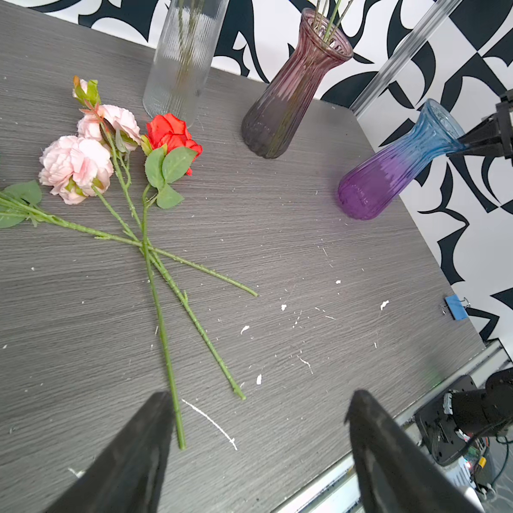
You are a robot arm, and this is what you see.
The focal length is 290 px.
Question: Should a stitched panorama frame go on the right or left edge to reveal more space on the side of the gripper opposite the frilly pink bloom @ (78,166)?
[1] left [2] right
Answer: 2

Question: When passing the red rose @ (169,132) over to the frilly pink bloom, does the object travel leftward in the photo?
[1] yes [2] no
Answer: 1

Question: For someone standing in front of the camera and facing it, is the red rose @ (169,132) to their left or right?
[1] left [2] right
Answer: 2

